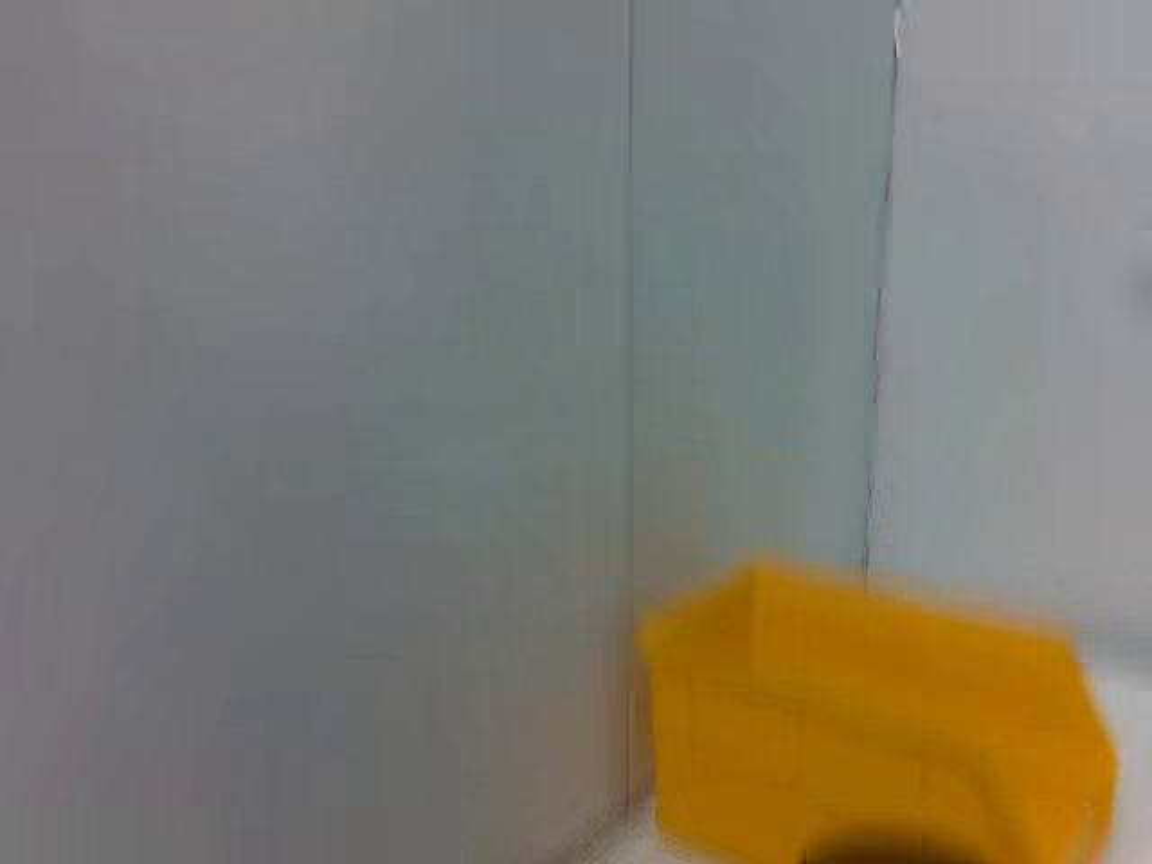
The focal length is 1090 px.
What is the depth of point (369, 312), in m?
0.427
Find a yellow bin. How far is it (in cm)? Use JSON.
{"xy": [881, 738], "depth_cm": 52.4}
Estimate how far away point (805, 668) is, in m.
0.684
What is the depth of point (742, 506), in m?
0.742
